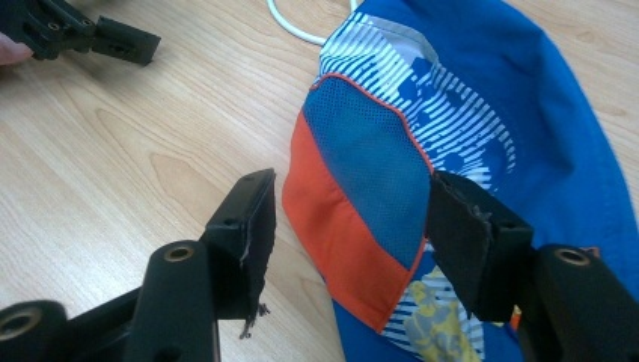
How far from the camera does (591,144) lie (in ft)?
0.367

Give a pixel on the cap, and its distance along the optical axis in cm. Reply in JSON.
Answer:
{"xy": [466, 128], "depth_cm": 16.8}

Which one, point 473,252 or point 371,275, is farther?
point 371,275

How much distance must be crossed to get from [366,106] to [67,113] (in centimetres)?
20.8

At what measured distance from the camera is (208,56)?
0.824ft

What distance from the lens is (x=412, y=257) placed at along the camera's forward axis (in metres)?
0.149

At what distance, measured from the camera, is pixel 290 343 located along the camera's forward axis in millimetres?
166

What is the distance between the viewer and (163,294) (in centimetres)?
5.7

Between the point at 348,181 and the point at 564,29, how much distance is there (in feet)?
0.773

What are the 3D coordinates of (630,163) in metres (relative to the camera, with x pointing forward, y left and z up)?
(0.210, -0.201, 0.011)

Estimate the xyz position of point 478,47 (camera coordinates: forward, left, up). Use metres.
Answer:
(0.144, -0.071, 0.059)

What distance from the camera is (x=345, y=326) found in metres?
0.160

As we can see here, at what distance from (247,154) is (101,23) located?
4.90 inches

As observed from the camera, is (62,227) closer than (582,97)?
No

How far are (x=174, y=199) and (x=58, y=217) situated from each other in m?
0.069

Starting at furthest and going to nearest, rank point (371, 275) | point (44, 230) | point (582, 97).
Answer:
point (44, 230), point (371, 275), point (582, 97)

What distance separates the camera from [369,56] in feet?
0.603

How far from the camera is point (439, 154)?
17.6 cm
